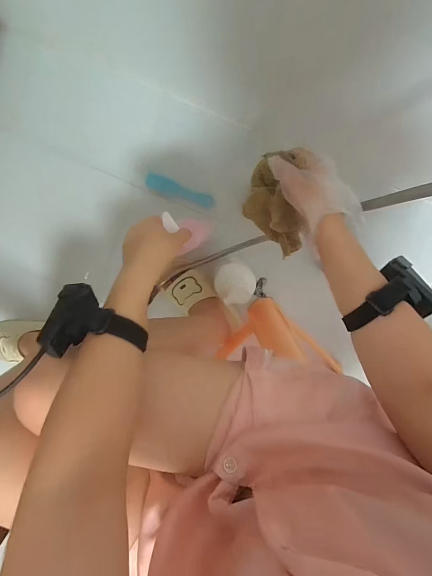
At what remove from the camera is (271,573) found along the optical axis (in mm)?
185

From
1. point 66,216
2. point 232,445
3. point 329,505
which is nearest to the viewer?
point 329,505

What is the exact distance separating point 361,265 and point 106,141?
64.7 cm

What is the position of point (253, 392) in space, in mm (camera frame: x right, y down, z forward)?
(41, 115, 351)

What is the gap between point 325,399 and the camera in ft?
1.157

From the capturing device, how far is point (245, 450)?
324 millimetres

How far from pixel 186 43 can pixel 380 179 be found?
1.601 ft

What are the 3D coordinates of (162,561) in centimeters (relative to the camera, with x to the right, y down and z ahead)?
(-5.0, 25.5, 29.9)

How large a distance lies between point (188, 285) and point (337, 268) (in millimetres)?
416

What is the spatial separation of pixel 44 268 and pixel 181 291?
0.372 m

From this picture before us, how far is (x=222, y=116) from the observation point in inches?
27.35

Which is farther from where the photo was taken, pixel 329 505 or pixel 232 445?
pixel 232 445

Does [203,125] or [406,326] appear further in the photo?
[203,125]

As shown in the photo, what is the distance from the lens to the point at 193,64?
0.642 meters

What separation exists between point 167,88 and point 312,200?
1.624 feet

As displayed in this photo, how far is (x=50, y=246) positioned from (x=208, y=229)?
0.411 metres

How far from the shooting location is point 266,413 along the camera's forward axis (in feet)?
1.120

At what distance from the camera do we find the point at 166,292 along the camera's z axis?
30.22 inches

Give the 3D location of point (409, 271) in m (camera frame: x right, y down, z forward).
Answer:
(0.237, -0.021, 0.389)

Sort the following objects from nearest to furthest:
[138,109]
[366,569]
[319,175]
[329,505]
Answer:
[366,569] → [329,505] → [319,175] → [138,109]

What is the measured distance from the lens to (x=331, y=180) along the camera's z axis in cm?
38.6

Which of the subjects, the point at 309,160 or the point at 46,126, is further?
the point at 46,126

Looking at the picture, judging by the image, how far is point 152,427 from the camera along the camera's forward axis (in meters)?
0.333
